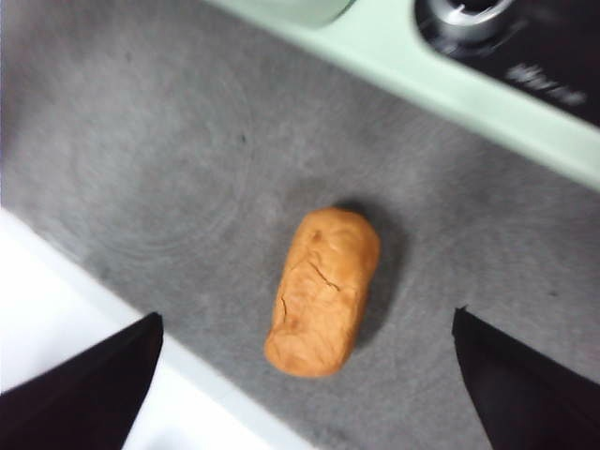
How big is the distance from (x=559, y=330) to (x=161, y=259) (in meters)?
0.245

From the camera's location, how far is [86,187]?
310 mm

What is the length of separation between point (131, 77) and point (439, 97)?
0.713 feet

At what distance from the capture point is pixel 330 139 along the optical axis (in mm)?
259

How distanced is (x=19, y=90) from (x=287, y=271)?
0.890 ft

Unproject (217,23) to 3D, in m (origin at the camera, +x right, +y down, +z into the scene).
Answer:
(-0.060, -0.132, 0.281)

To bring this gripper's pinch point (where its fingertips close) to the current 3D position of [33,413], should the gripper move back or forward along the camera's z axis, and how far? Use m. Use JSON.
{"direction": "back", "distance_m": 0.050}

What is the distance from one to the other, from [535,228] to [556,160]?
2.20 inches

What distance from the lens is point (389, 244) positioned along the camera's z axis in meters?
0.249

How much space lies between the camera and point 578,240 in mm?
221

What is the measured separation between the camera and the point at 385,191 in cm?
24.9

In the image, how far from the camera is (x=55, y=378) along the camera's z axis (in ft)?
0.279

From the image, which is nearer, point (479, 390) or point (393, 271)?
point (479, 390)

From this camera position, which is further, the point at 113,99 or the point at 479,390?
the point at 113,99

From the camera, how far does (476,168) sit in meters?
0.235

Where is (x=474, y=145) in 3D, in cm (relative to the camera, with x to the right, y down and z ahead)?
(9.3, -4.3, 23.6)

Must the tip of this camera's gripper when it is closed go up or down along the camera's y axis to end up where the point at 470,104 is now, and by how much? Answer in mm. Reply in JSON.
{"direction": "up", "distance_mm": 82}

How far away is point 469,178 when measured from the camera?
23.6 centimetres

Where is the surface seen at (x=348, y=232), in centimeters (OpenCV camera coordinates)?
(2.1, 0.4, 21.8)

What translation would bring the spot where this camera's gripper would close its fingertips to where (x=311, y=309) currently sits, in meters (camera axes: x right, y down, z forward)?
(0.001, 0.014, 0.090)

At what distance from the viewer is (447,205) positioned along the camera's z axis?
240mm

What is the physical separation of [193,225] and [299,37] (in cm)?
13.9

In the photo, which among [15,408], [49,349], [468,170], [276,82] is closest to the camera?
[15,408]

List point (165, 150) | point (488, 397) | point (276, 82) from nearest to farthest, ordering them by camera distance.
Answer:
point (488, 397)
point (276, 82)
point (165, 150)

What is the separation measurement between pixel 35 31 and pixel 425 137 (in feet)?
1.000

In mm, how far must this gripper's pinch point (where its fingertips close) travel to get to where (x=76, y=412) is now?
61

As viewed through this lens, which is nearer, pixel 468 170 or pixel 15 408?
pixel 15 408
